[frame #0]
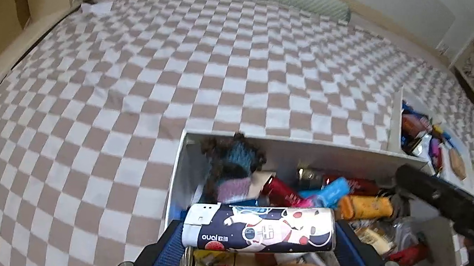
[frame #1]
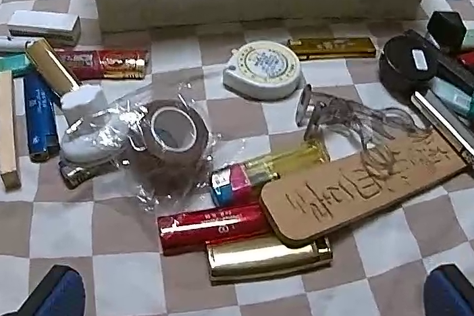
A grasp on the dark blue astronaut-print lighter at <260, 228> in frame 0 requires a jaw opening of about 24 mm.
